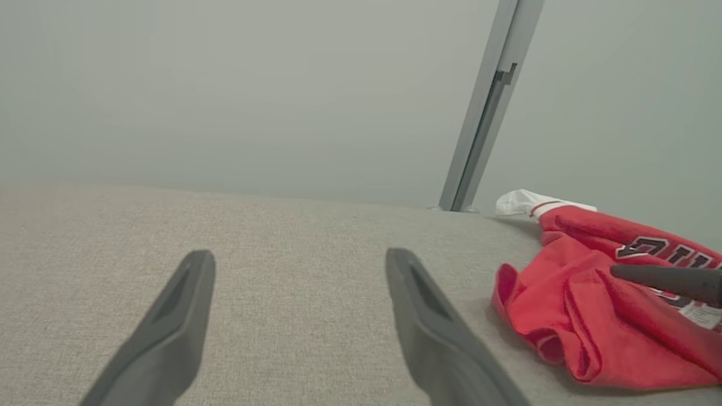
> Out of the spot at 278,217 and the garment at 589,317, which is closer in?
garment at 589,317
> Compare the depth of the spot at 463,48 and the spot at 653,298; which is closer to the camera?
spot at 653,298
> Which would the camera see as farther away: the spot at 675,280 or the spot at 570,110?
spot at 570,110
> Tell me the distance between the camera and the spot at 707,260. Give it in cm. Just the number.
38.7
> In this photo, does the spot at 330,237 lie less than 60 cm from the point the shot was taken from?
Yes
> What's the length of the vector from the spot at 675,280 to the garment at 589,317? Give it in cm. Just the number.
8.0
